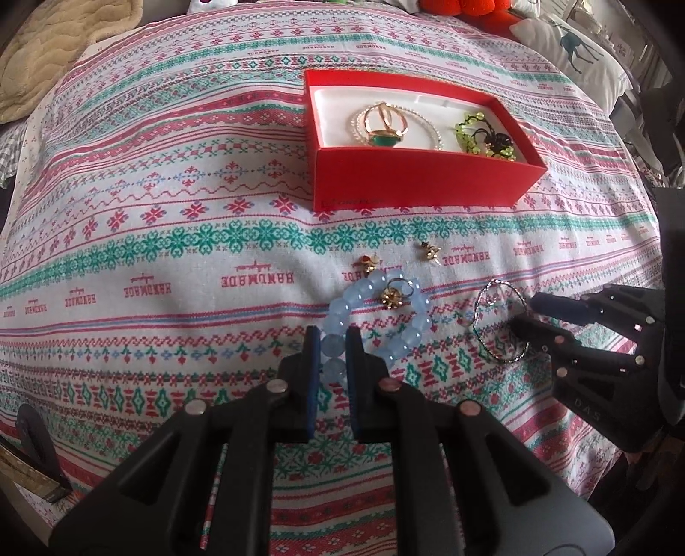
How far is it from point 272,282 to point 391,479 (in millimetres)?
130

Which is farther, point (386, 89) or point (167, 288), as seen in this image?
point (386, 89)

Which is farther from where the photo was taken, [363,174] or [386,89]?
[386,89]

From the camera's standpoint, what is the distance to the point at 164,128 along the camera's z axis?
0.563 feet

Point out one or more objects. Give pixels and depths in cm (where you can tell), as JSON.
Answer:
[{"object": "white cloth", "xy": [171, 205], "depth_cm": 14.4}, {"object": "green stone", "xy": [386, 141], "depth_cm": 14.5}, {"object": "box", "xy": [419, 180], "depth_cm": 15.5}, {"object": "bead bracelet", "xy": [376, 317]}]

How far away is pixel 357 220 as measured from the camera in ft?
0.56

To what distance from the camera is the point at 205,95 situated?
193 millimetres

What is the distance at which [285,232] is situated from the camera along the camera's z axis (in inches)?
5.92

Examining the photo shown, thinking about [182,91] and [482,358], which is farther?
[182,91]

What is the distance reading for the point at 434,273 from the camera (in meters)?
0.16

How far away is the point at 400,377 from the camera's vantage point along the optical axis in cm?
13.6

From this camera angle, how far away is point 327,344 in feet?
0.41

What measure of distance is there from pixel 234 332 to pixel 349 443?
0.09 metres

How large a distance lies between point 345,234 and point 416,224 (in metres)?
0.05

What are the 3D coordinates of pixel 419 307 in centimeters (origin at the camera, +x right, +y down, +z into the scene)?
(5.3, 2.3, 15.1)

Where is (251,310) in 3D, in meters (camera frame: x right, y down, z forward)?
(-0.043, 0.022, 0.138)

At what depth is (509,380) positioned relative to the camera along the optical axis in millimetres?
134
